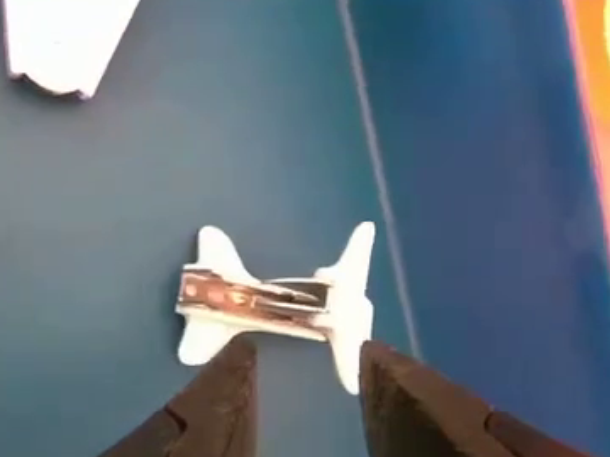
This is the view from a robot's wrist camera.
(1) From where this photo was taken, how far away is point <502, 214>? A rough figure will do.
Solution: Roughly 17 cm.
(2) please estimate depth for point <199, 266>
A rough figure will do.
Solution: Roughly 15 cm.
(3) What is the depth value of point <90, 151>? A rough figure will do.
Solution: Roughly 14 cm.
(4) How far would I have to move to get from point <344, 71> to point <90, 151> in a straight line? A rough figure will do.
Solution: Roughly 9 cm.
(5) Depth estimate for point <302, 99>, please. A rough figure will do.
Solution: Roughly 18 cm.
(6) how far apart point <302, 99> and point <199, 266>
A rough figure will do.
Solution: Roughly 7 cm.
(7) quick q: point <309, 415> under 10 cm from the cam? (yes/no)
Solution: No.
